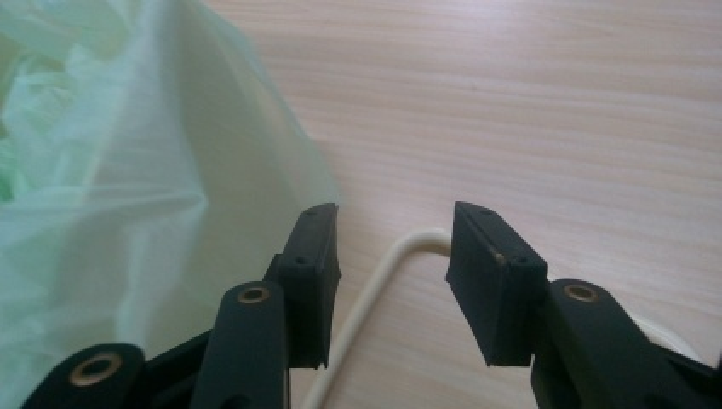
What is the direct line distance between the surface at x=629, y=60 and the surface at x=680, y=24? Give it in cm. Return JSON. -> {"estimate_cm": 3.8}
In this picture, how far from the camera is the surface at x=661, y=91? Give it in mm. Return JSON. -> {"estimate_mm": 216}
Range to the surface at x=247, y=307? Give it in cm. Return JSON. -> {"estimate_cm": 6.4}
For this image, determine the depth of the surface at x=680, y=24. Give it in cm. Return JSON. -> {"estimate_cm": 22.7}
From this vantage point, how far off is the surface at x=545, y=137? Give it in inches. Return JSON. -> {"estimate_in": 8.8}
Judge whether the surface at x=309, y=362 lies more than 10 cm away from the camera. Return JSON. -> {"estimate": false}
